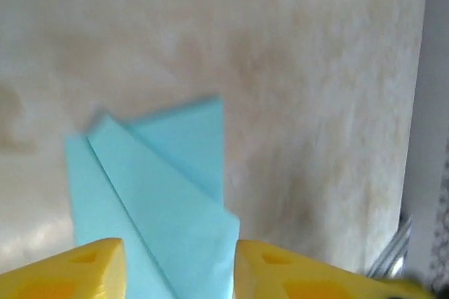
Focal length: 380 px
Still short of the paper at (145, 177) after the jaws advance 6 cm straight ahead?
Yes
What's the sideways correction so the jaws line up with the paper at (145, 177) (centimetres)? Tell me briefly.
Maybe 1.6 cm to the left.
